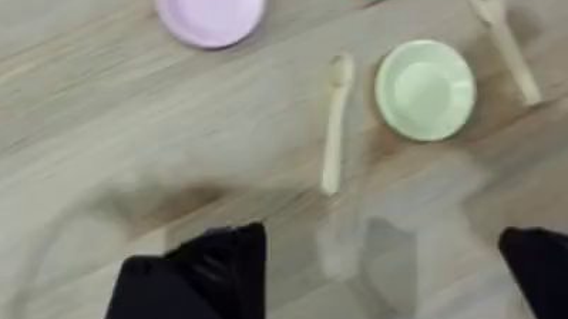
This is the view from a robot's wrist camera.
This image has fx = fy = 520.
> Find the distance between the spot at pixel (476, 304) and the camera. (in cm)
About 40.2 cm
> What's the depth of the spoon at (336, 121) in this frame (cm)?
About 40.4 cm
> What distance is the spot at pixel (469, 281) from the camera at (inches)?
About 15.9 in
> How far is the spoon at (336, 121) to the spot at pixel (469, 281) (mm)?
About 162 mm
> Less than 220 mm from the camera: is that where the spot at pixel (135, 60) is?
No
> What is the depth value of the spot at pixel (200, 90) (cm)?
About 39.3 cm
